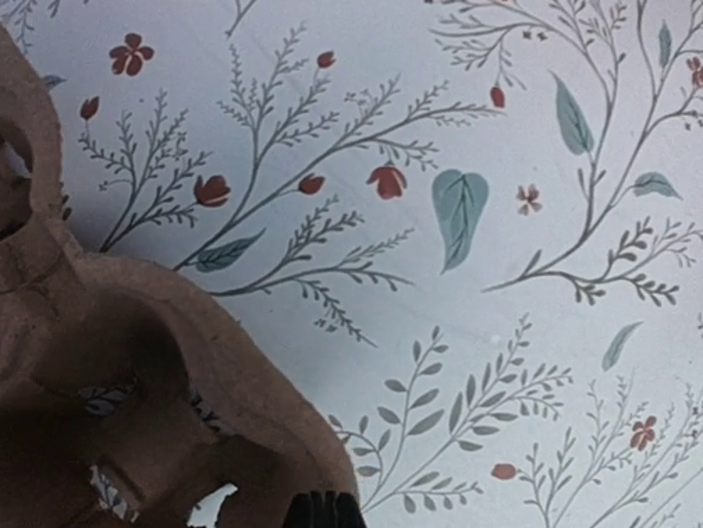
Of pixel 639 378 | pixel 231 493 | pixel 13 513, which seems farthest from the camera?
pixel 639 378

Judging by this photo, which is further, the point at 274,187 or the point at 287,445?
the point at 274,187

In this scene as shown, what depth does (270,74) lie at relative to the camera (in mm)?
147

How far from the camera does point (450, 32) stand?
0.512 ft

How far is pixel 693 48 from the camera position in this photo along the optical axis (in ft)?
0.565

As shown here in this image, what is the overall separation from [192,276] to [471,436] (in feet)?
0.338

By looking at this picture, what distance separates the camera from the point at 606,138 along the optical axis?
0.526 ft

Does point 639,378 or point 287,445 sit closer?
point 287,445

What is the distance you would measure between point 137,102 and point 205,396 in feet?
0.336

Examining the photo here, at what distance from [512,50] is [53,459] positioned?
0.687ft

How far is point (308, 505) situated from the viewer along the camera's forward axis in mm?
83

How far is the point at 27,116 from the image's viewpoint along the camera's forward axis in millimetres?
96

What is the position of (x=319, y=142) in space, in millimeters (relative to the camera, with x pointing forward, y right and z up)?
(147, -10, 39)

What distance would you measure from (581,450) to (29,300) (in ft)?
0.591

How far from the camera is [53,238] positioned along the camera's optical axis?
0.098m

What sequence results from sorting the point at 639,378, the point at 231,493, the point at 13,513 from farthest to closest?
the point at 639,378 > the point at 231,493 > the point at 13,513

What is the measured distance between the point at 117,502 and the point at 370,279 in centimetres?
11.2

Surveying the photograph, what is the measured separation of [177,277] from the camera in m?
0.098

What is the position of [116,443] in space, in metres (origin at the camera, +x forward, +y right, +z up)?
(0.129, -0.074, -0.057)

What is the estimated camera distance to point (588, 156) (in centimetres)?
15.9

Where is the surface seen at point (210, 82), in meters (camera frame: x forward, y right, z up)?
(0.145, -0.046, 0.060)

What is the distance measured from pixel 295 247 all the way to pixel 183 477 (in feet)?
0.265

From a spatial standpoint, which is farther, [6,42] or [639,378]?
[639,378]
